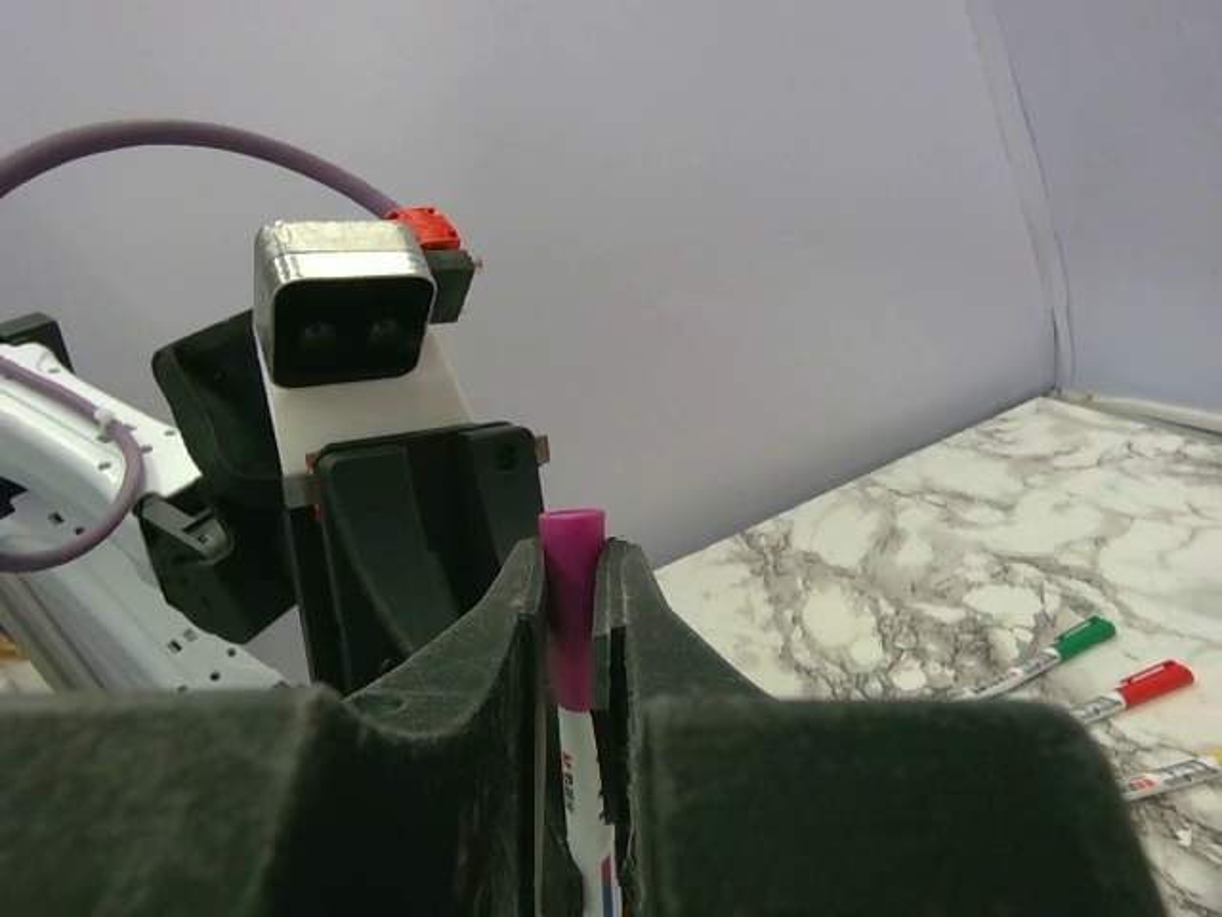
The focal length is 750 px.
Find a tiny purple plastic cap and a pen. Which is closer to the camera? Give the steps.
Tiny purple plastic cap: at (575, 533), depth ≈ 13.9 cm
Pen: at (1093, 631), depth ≈ 46.9 cm
Compare the depths: 13.9 < 46.9
Answer: tiny purple plastic cap
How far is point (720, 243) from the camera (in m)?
0.72
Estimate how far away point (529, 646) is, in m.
0.10
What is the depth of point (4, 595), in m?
0.67
